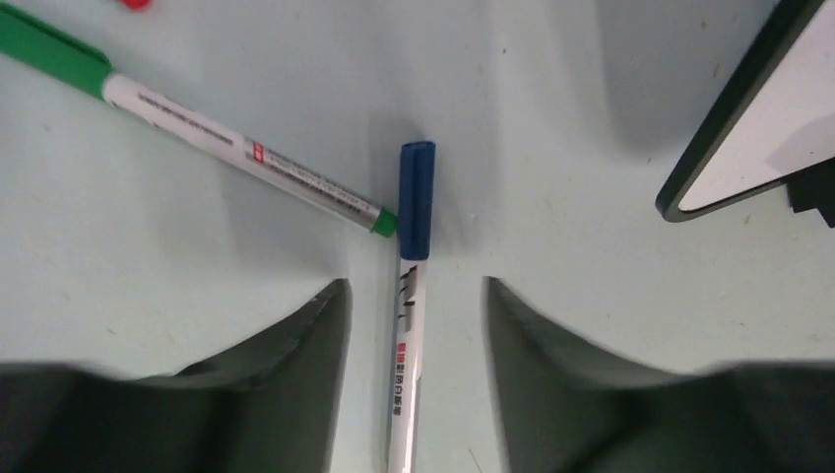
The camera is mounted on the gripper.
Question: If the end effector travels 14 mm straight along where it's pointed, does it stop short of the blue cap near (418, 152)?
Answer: Yes.

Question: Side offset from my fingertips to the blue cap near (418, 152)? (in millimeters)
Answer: Right by 1 mm.

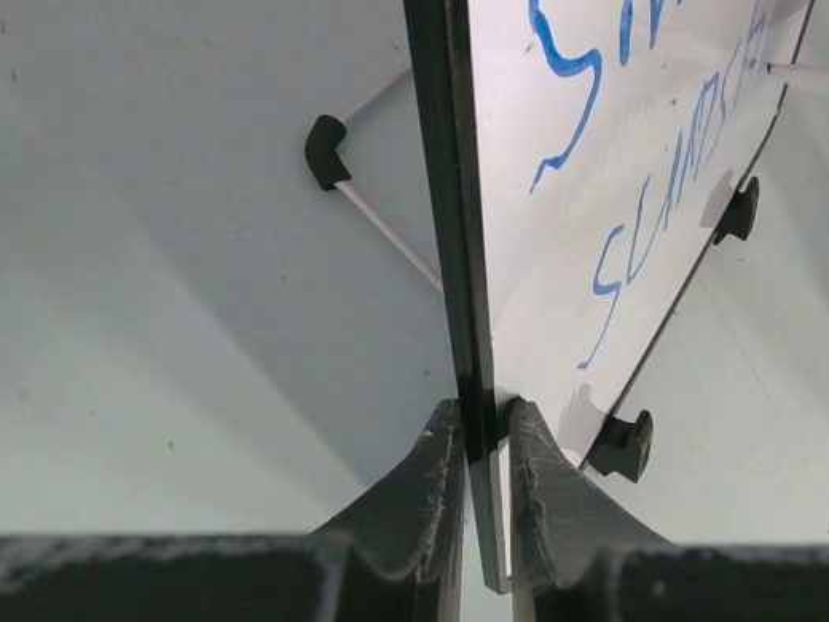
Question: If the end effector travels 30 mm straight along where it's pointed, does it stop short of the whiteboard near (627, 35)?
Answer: Yes.

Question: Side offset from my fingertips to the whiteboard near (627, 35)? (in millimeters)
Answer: Right by 26 mm.

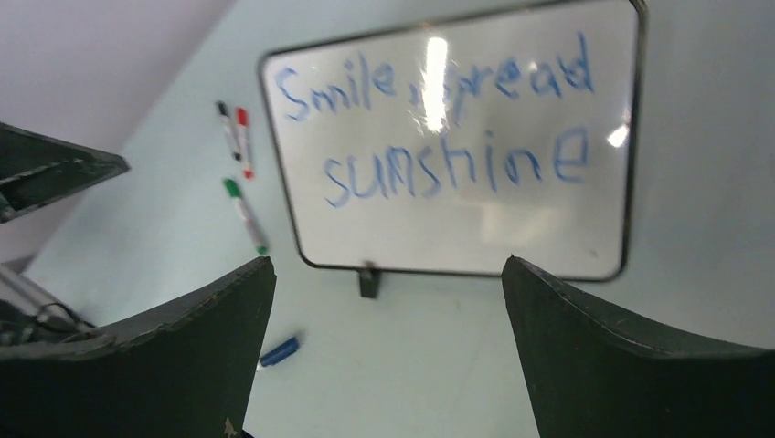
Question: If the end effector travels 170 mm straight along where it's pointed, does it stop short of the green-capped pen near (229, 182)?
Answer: Yes.

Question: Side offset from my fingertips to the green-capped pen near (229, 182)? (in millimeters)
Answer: Left by 217 mm.

